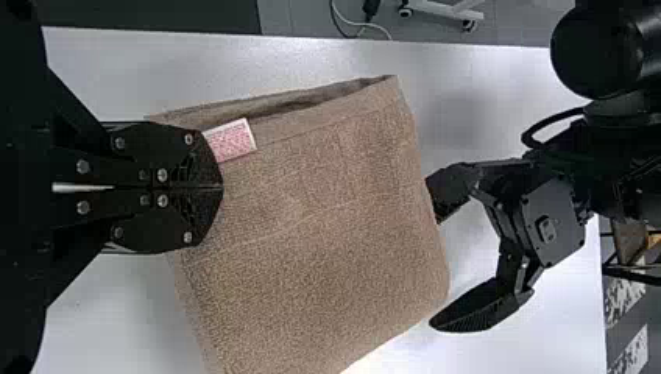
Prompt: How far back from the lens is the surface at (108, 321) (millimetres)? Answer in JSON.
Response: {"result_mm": 196}

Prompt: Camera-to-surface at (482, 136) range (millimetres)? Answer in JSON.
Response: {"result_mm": 391}

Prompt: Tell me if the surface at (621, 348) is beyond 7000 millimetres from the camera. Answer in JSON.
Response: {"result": false}

